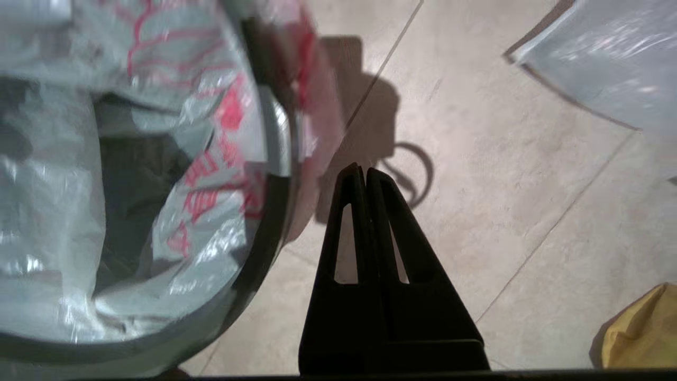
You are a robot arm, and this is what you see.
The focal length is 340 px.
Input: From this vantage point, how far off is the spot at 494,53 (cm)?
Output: 39.2
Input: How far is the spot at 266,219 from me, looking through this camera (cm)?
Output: 15.6
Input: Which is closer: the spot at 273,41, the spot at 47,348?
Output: spot at 273,41
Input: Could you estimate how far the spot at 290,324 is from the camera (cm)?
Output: 49.4
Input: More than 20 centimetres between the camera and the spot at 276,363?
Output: yep
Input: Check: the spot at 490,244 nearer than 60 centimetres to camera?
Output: yep
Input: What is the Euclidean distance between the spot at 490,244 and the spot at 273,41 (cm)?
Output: 40.7
